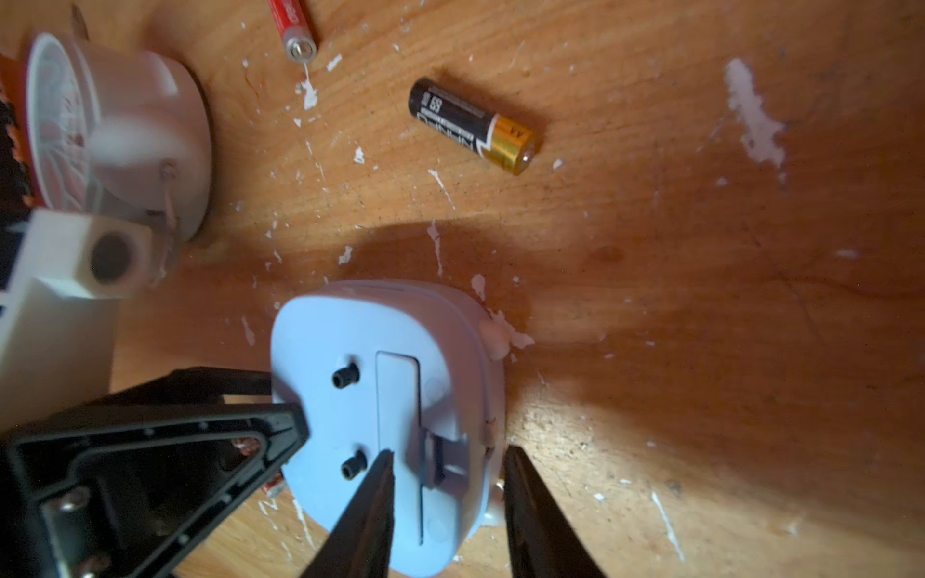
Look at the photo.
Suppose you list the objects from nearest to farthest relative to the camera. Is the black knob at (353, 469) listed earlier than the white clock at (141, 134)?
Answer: yes
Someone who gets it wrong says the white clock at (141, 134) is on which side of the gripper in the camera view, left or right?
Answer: right
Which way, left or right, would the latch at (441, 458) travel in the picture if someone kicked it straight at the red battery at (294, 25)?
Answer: left
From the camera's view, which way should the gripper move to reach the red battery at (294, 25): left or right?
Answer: left
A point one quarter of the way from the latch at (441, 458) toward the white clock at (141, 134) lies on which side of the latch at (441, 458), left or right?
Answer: left
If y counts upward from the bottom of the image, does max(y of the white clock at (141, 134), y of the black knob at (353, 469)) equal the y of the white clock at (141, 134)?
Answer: yes
